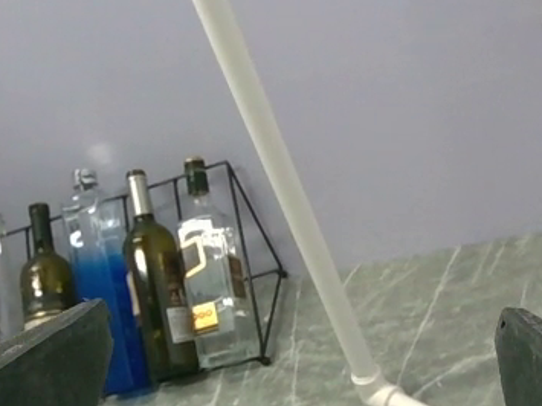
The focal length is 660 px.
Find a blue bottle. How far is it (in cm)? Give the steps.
Pixel: (95, 222)
Edges: (84, 170), (126, 395)
Size in pixels = sqrt((126 - 84)^2 + (395 - 170)^2) = 229 px
Real size ≈ 32.6 cm
Distance from the camera = focal length * real size / size in pixels = 660 * 32.6 / 229 = 94.0 cm
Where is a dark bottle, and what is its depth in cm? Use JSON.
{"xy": [49, 298], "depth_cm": 92.9}
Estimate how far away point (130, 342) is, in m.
0.887
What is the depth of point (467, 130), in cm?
83.4
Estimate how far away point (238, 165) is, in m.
0.929
